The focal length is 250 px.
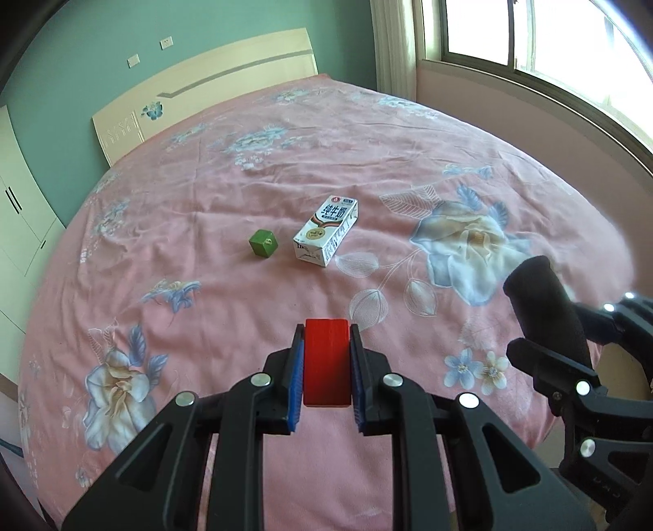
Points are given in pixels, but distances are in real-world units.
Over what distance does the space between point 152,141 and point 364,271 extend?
175.7 cm

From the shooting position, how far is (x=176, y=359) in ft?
0.917

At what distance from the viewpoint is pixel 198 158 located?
748 mm

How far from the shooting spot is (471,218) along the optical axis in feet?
1.180

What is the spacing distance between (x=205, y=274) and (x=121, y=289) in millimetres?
221

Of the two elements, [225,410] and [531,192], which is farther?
[531,192]

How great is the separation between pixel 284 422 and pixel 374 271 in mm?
274

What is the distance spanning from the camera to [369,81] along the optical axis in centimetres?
175.4

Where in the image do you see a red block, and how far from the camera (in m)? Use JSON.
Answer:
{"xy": [327, 368], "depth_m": 0.099}

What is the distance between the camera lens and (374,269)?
32.6 cm

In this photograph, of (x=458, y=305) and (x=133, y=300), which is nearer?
(x=458, y=305)

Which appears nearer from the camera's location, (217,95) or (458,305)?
(458,305)

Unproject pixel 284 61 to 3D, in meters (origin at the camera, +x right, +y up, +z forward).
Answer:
(-0.339, 1.587, 1.368)

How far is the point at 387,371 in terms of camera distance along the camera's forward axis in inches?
3.44

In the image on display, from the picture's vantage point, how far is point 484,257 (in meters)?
0.315

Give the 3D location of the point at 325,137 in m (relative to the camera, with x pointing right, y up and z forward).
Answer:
(-0.010, 0.383, 0.641)

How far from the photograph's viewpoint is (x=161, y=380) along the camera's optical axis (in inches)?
10.16

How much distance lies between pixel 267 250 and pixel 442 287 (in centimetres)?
25.3
